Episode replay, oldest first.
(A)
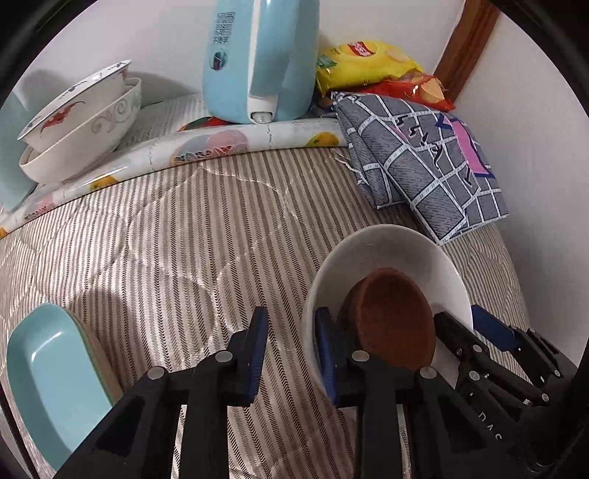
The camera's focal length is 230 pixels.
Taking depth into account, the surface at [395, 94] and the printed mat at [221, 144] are 258 mm apart.
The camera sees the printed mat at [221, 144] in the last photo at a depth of 195 mm.
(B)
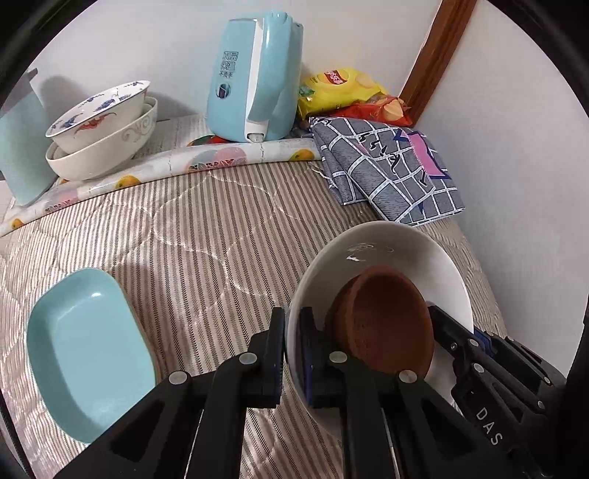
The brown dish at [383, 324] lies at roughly 126 mm from the camera.
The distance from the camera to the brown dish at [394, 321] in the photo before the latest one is 121 mm.
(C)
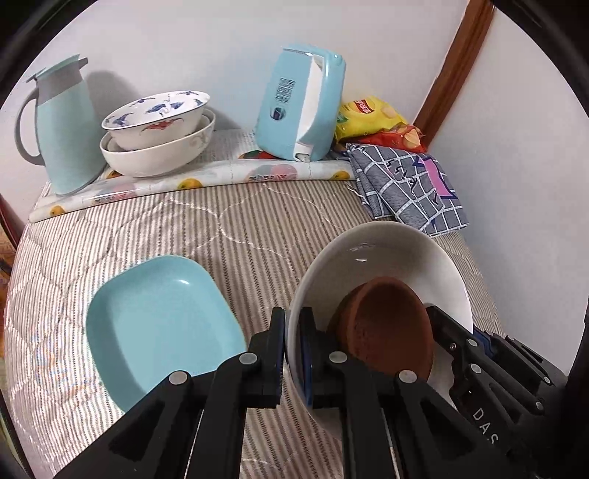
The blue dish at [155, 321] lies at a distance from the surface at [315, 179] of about 316 mm.
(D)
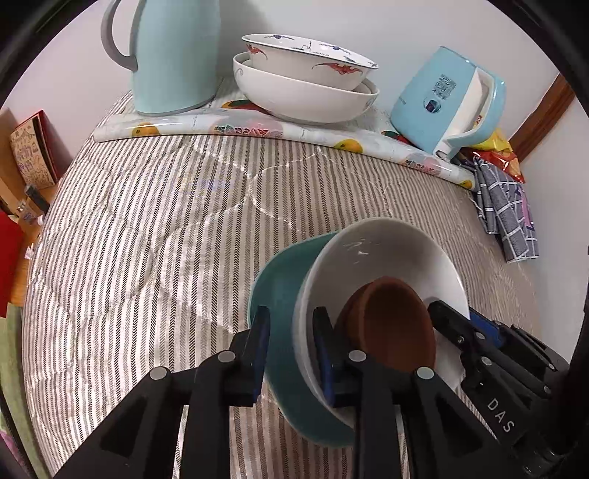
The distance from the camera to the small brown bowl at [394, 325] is 128 mm.
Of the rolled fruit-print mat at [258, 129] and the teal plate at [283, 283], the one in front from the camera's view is the teal plate.
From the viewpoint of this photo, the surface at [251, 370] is 73 mm away.
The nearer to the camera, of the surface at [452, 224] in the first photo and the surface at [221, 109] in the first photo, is the surface at [452, 224] in the first photo.
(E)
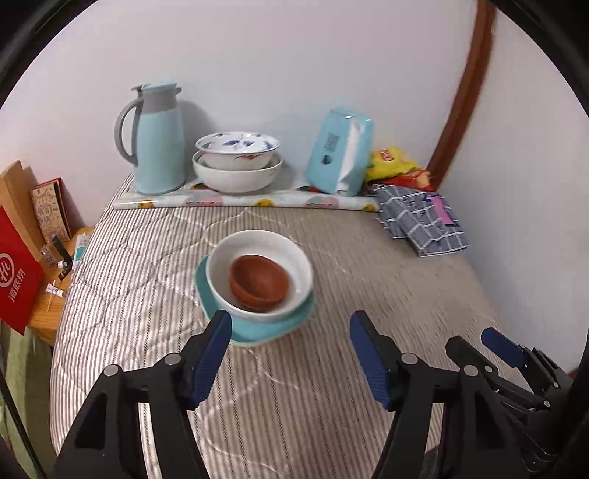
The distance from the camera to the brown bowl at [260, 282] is 269 mm.
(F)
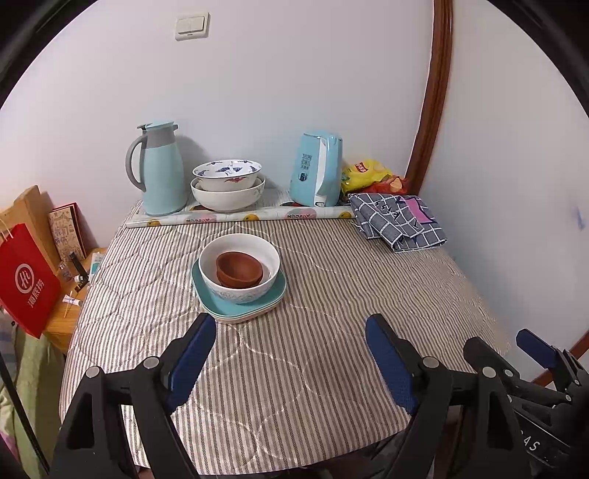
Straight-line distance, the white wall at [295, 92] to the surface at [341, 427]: 754 mm.
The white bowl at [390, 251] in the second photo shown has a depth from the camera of 134 mm.
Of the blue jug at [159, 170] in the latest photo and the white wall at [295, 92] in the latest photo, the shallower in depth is the blue jug.
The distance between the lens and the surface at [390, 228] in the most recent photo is 487 mm.
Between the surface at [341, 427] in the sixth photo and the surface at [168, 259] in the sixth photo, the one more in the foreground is the surface at [341, 427] in the sixth photo.
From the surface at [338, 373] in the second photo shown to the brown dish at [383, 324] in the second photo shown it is 68 mm.
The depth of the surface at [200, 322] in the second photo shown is 186 mm.
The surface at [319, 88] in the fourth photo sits 175 mm from the camera.
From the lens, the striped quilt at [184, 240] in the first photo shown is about 172 mm away.
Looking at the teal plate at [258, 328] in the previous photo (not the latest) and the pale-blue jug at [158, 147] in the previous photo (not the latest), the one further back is the pale-blue jug.
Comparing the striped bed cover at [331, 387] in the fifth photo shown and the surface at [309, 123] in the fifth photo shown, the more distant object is the surface at [309, 123] in the fifth photo shown.
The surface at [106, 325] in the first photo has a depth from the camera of 130 mm.
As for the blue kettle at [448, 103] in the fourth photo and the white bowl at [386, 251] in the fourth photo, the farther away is the blue kettle.
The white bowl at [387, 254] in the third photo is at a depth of 136 mm.
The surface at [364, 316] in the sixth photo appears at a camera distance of 367 mm.
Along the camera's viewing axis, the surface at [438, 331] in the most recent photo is 347 mm out.
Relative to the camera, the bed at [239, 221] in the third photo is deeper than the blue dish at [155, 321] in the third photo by 103 mm.
